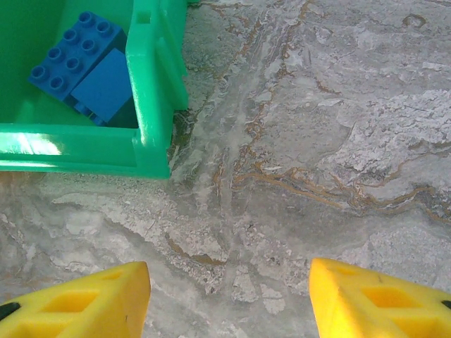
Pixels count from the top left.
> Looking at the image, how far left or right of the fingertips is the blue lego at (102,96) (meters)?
Left 0.071 meters.
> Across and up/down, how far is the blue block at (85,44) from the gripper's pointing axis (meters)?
Left 0.093 meters, up 0.070 meters.
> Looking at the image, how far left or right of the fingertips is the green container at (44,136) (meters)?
Left 0.095 meters.
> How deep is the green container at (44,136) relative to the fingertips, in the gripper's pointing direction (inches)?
2.6 inches.
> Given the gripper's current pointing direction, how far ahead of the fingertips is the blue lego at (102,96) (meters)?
0.090 meters.
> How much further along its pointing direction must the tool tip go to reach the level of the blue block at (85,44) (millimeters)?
129 millimeters.
